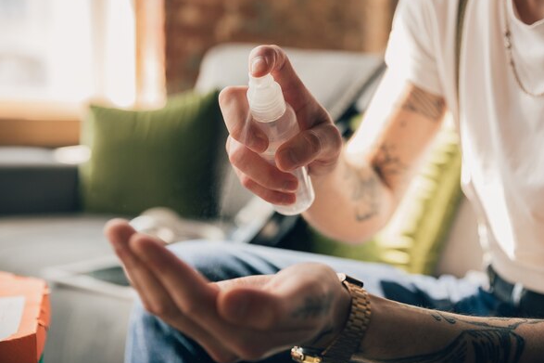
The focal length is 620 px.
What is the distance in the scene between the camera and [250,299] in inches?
16.9

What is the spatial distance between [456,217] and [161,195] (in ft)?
2.66

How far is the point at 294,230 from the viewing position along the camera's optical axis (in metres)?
1.14

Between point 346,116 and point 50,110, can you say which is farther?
point 50,110

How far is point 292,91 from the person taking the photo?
651 millimetres

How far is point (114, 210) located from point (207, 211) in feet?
1.02

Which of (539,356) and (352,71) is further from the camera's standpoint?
(352,71)

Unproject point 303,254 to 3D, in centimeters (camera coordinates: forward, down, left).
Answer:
(87, 10, -4)

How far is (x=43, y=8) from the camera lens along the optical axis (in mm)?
2706

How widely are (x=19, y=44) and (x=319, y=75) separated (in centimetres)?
172

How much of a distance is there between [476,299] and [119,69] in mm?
2160

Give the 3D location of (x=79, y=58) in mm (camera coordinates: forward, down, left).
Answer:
(2755, -544, 850)

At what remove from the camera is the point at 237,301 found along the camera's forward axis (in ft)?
1.39

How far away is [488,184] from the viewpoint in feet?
2.68

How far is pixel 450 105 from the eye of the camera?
2.96ft

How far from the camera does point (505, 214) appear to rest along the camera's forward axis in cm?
79

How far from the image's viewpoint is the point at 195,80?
2.58m

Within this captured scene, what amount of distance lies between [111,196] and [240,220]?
0.58m

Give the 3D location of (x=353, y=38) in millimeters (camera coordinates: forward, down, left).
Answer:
(3028, -693, -396)

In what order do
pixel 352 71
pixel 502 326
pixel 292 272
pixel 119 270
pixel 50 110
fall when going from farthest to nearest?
pixel 50 110 > pixel 352 71 > pixel 119 270 > pixel 502 326 > pixel 292 272

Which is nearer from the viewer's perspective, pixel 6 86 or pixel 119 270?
pixel 119 270

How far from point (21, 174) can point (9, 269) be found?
494 mm

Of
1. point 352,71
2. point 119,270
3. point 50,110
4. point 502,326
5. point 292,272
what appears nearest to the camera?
point 292,272
